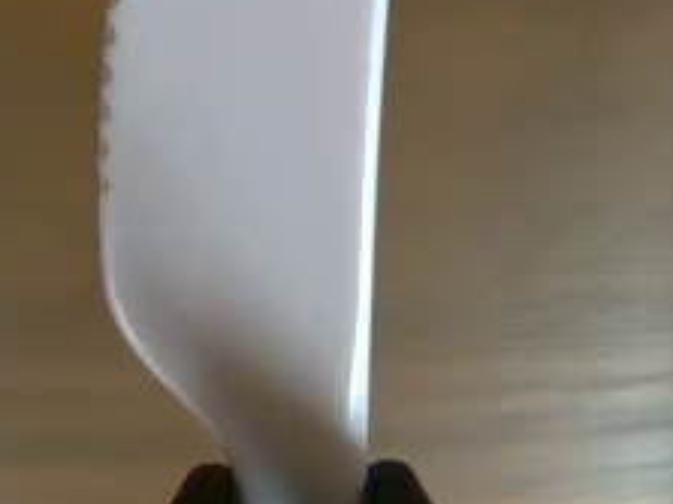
Q1. what is distance of the spot at pixel (330, 351) to the camera
A rough figure will do.
A1. It's about 0.09 m away.

Q2. Give an estimate of the distance between the spot at pixel (629, 215) and the spot at pixel (496, 119). A rough figure will do.
A2. About 0.04 m apart.

Q3. Of the spot at pixel (496, 119) and the spot at pixel (161, 116), which is a longer way from the camera?
A3. It would be the spot at pixel (496, 119).

